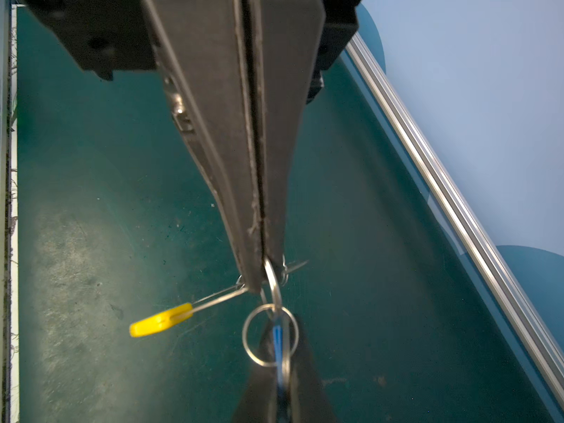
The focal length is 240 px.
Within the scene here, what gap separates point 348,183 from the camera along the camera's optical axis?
501mm

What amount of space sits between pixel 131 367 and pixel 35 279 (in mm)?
165

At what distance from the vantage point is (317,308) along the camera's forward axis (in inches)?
15.54

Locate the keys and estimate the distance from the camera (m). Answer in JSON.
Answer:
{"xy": [277, 341], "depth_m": 0.083}

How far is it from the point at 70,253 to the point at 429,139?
26.94 inches

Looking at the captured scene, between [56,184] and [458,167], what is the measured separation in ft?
2.361

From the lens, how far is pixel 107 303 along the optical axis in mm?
321

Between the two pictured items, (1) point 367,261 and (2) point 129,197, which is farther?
(1) point 367,261

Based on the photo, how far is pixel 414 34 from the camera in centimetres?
48.6

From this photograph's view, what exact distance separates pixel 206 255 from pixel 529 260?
55.0cm

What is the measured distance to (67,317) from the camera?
0.305m

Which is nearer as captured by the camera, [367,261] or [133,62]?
[133,62]

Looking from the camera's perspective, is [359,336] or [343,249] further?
[343,249]

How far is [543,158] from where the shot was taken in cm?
37.5

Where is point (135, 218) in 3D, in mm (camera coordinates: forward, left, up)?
(364, 228, -9)

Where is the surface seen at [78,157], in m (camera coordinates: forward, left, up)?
(0.370, 0.330, 0.082)

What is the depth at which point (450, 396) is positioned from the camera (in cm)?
40.5

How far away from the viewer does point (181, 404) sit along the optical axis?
1.013 ft
